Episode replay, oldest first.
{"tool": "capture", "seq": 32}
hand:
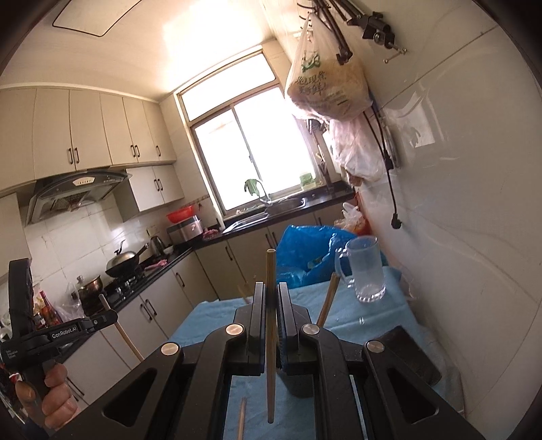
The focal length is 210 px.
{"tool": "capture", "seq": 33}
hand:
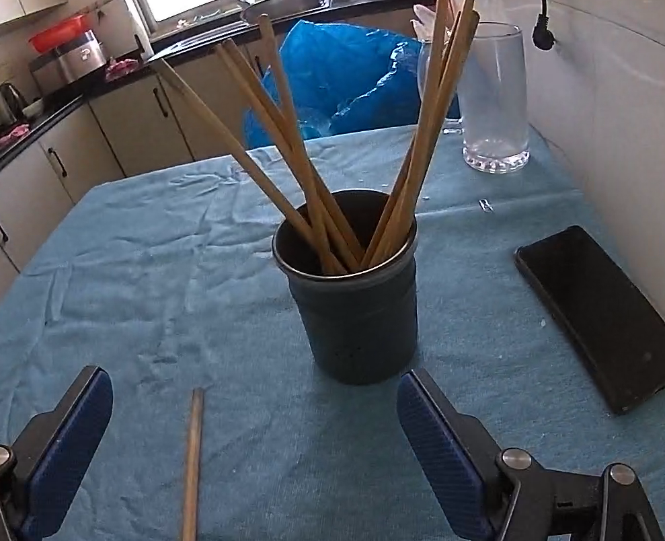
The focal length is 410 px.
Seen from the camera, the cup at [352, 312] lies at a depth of 217 mm.
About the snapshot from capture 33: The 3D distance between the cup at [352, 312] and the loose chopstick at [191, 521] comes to 158 mm.
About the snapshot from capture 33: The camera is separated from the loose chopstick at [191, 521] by 204 mm.
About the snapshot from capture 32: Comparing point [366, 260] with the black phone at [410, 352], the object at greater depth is point [366, 260].
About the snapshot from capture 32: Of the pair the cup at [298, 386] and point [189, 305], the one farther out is point [189, 305].
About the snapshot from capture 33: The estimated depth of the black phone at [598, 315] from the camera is 252 mm.
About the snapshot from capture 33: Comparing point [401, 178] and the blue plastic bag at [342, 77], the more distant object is the blue plastic bag at [342, 77].
